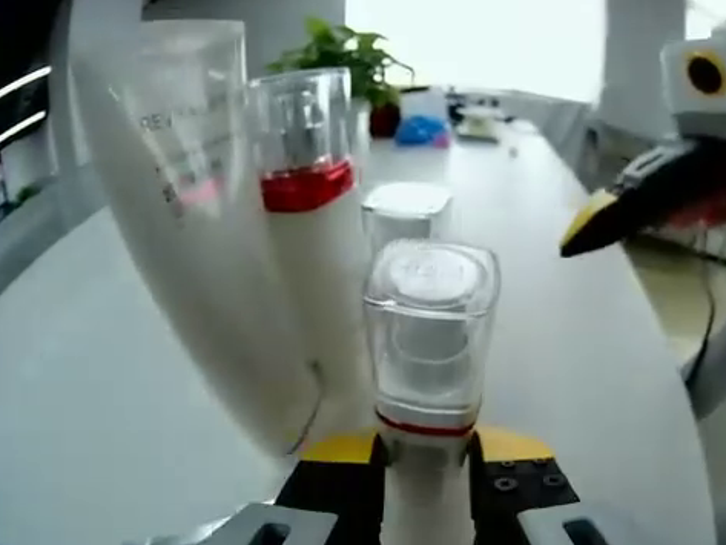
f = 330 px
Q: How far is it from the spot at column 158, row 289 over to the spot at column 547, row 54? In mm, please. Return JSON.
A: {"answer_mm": 2294}
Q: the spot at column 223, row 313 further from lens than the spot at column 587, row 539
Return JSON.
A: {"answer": true}
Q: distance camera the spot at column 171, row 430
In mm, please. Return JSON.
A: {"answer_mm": 163}
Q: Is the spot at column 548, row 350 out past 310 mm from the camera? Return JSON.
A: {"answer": false}
